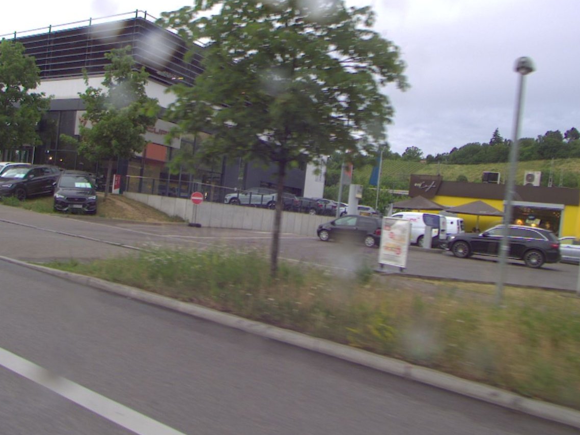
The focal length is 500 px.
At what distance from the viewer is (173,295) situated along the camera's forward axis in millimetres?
7832

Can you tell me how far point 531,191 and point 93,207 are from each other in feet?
83.7

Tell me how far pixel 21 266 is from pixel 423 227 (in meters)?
20.5

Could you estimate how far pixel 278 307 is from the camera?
739 centimetres

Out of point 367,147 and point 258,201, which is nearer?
point 367,147

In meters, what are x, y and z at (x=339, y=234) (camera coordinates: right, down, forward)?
(2.34, 0.76, 24.21)

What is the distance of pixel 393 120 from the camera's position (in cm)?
915

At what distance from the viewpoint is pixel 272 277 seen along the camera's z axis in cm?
865

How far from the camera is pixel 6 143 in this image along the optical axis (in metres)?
29.3

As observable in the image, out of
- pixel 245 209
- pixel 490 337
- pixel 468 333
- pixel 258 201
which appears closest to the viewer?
pixel 490 337

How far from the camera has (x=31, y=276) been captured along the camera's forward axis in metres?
8.56

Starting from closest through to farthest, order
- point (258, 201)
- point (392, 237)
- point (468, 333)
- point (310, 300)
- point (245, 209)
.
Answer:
point (468, 333)
point (310, 300)
point (392, 237)
point (245, 209)
point (258, 201)

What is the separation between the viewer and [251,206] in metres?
29.5

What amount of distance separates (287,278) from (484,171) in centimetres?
3237

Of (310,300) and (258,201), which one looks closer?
(310,300)

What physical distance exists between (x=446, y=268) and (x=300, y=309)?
11.6 m

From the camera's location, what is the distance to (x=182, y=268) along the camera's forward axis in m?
9.09

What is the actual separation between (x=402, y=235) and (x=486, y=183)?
2167 centimetres

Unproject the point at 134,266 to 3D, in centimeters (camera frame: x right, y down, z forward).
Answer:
(-286, 86, 903)

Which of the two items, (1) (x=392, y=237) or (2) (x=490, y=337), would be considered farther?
(1) (x=392, y=237)

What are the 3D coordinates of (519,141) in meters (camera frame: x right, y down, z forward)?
(3.45, -1.10, 7.88)

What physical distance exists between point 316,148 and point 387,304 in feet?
8.21

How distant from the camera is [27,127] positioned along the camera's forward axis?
30.4 m
